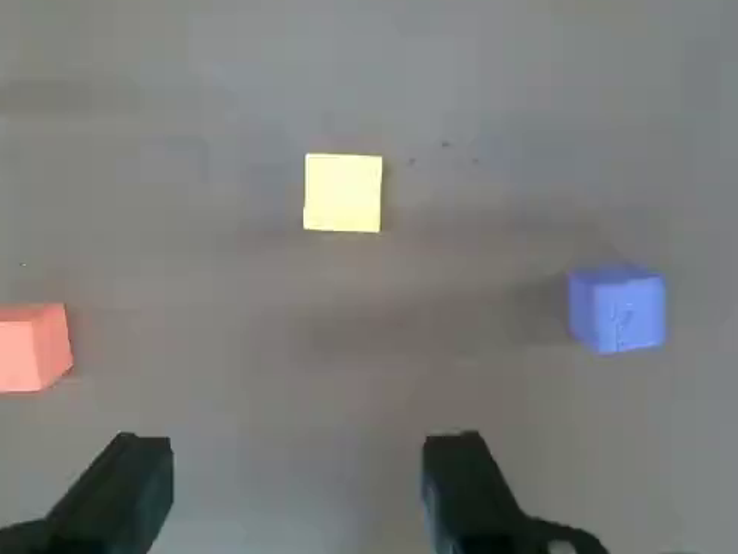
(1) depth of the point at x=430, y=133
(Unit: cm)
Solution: 51.4 cm
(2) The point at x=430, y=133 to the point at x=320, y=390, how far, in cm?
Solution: 26.0 cm
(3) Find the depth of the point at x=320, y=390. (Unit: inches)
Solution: 22.1 in
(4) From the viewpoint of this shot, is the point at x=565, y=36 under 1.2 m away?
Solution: yep
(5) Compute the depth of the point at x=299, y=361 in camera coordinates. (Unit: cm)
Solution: 55.6 cm
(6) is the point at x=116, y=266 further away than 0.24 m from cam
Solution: yep
